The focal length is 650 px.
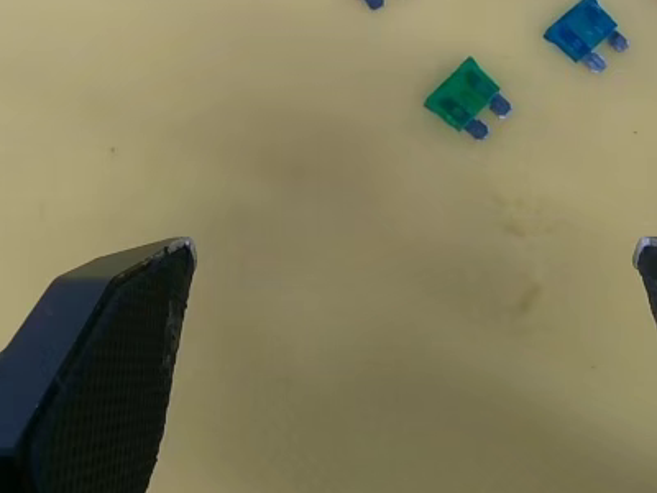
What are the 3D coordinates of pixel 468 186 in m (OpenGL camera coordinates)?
(0.039, 0.017, -0.178)

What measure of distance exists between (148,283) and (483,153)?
0.120m

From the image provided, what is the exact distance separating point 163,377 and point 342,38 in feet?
0.423

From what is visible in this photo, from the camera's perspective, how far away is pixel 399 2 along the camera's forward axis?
194mm

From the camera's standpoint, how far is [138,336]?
0.267ft

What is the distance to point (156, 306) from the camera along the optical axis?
0.088 meters

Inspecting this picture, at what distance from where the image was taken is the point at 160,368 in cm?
9.1

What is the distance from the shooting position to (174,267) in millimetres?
97

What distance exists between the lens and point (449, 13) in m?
0.193

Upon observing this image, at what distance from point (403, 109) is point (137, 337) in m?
0.123

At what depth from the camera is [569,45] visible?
0.607ft

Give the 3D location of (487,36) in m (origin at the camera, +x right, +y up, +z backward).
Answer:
(0.047, 0.062, -0.190)

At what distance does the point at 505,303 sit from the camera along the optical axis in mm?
163

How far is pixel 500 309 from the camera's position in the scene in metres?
0.162

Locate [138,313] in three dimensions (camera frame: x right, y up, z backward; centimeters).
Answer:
(-2.3, -0.8, -8.2)
